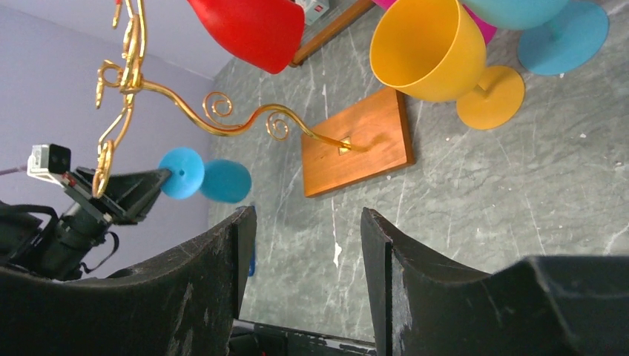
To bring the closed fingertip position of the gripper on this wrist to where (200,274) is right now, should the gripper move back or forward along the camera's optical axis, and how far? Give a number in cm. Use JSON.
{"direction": "back", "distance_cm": 6.8}

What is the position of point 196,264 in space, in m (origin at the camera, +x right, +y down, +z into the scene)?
(-0.032, 0.023, 0.082)

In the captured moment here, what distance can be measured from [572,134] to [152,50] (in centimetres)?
98.2

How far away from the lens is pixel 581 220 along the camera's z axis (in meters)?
0.289

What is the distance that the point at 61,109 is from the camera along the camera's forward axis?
0.749 m

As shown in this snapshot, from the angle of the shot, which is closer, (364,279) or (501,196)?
(501,196)

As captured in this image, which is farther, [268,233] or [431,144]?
[268,233]

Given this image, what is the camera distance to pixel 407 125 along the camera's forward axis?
435mm

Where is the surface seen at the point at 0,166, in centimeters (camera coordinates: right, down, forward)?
(-65.8, -2.0, 65.6)

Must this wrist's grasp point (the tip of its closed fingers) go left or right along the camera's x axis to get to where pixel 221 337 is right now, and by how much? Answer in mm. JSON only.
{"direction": "left", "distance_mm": 25}

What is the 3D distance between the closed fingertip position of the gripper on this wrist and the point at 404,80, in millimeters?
203

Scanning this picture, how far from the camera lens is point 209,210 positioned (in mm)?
907

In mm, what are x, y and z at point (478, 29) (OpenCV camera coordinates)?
(126, -117, 254)

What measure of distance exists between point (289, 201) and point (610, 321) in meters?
0.603

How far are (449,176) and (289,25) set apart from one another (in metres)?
0.253

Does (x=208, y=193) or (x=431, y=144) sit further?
(x=208, y=193)

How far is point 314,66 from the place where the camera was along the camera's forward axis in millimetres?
625

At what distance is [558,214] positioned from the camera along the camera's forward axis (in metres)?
0.303

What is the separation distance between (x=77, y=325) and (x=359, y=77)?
0.528m

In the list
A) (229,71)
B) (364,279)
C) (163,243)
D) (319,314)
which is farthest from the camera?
(229,71)

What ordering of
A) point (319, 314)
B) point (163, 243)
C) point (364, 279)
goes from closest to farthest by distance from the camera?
point (364, 279) < point (319, 314) < point (163, 243)

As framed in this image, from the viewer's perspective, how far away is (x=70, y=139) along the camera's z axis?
2.448 feet

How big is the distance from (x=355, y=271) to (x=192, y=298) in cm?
42.7

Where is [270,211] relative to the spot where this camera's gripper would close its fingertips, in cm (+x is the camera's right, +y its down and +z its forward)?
(-9.8, 5.5, 52.3)

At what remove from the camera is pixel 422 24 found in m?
0.293

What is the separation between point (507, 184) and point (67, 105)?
92.2 centimetres

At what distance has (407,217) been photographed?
42.6cm
